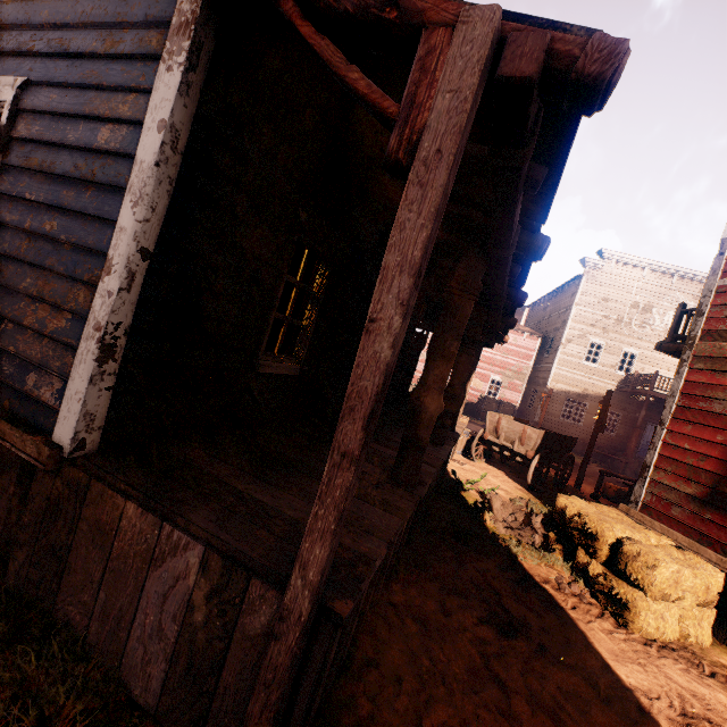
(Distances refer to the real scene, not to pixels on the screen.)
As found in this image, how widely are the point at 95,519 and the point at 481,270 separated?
369 centimetres

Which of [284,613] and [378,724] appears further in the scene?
[378,724]

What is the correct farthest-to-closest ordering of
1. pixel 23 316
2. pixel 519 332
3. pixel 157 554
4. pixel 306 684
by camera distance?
pixel 519 332
pixel 23 316
pixel 157 554
pixel 306 684

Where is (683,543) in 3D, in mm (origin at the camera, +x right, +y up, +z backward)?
(4618, -2600, -5250)

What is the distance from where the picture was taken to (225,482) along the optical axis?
8.47 ft

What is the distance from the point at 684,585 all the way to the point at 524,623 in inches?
86.9

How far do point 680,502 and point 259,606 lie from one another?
21.6 feet

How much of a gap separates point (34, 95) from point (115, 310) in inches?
75.5

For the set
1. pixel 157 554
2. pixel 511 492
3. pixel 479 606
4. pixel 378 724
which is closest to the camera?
pixel 157 554

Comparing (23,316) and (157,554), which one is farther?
(23,316)

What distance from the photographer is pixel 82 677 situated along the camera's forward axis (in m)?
2.02

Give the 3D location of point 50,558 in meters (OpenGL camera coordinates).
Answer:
(-1.96, -1.22, -2.28)

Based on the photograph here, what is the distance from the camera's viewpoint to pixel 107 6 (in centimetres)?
247

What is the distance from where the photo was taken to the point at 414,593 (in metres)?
3.71

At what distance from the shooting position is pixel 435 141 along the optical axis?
59.0 inches

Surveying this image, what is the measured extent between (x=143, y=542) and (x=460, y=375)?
522cm

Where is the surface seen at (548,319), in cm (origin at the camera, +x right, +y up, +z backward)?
(1417, 336, -2791)

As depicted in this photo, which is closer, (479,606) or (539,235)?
(539,235)

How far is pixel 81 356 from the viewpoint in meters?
2.29

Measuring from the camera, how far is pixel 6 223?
268 cm

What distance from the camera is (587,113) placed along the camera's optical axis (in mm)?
1594

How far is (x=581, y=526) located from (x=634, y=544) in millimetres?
744

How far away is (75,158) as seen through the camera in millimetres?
2494
